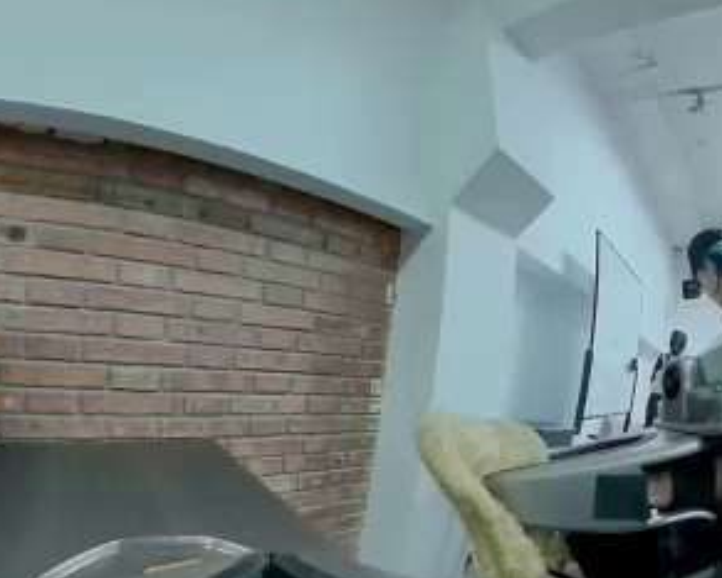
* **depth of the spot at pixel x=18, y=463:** 43.2 cm.
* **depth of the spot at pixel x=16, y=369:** 53.5 cm.
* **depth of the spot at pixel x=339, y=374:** 110.0 cm.
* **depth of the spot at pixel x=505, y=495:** 16.1 cm.
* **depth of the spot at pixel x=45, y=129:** 61.0 cm.
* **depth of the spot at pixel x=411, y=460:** 108.2 cm.
